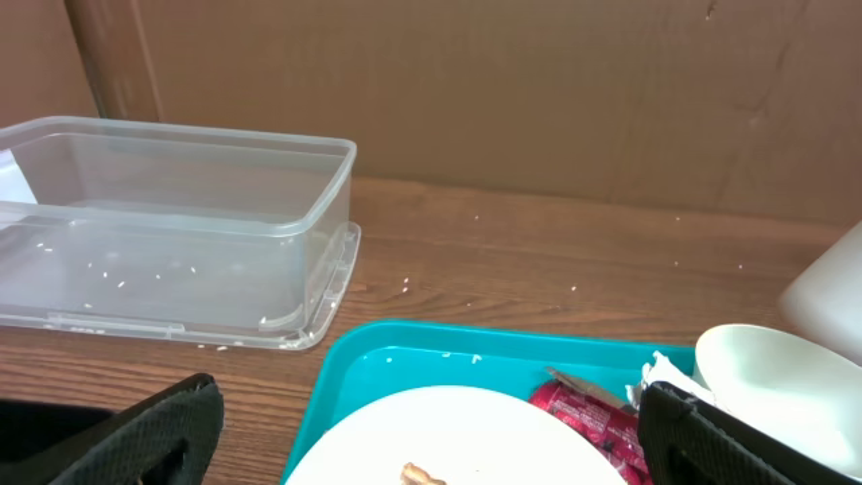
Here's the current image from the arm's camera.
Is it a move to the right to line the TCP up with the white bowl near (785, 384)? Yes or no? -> yes
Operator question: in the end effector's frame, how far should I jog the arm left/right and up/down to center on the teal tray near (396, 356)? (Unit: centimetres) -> left 2.6, down 14.8
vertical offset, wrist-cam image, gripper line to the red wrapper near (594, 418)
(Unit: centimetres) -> down 14.9
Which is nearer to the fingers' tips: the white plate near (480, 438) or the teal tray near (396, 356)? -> white plate
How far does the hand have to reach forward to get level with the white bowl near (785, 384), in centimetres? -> 16.1
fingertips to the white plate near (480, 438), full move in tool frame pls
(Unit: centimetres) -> right 2.9, down 14.6, forward 11.2
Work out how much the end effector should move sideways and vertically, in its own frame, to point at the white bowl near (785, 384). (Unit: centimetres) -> right 25.0, down 15.2
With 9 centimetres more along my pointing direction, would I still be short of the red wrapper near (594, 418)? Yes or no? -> yes
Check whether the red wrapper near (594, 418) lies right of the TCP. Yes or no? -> yes
